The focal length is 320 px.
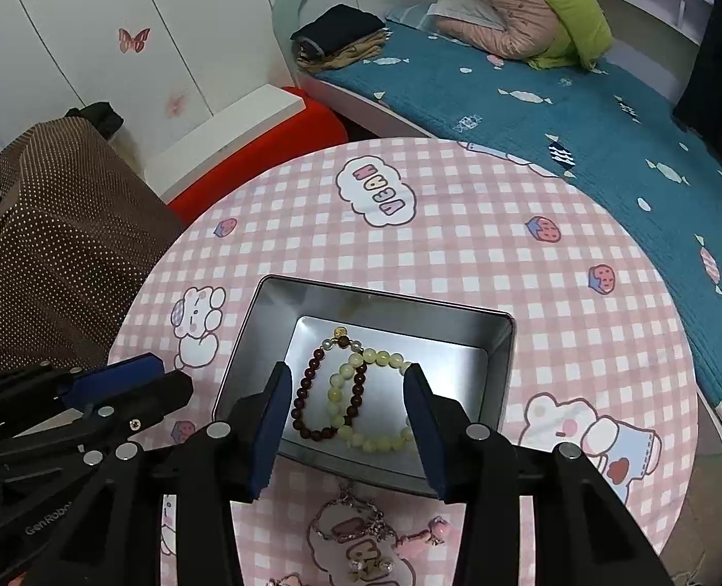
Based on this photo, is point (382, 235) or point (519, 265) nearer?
point (519, 265)

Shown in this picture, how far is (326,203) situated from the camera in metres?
0.290

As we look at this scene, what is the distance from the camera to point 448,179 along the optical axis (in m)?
0.278

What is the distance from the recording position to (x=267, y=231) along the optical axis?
289mm

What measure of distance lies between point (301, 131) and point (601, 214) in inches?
39.75

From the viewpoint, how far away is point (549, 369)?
19.3cm

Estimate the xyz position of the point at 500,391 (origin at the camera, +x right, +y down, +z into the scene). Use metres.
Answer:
(0.070, 0.049, 0.144)

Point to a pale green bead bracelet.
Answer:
(373, 435)

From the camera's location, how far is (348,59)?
931mm

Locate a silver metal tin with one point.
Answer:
[450, 327]

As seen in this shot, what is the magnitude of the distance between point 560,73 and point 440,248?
3.851ft

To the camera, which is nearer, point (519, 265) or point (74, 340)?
point (519, 265)

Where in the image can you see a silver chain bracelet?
[352,523]

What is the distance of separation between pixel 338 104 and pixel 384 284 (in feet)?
3.363

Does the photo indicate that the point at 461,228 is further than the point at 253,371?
Yes

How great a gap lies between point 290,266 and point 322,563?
238mm

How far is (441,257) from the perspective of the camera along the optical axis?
246mm

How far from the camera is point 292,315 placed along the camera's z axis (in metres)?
0.230

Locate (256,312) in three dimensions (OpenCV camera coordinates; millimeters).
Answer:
(-61, 11, 182)

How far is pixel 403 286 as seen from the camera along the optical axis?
9.48 inches

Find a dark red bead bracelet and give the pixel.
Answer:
[303,394]
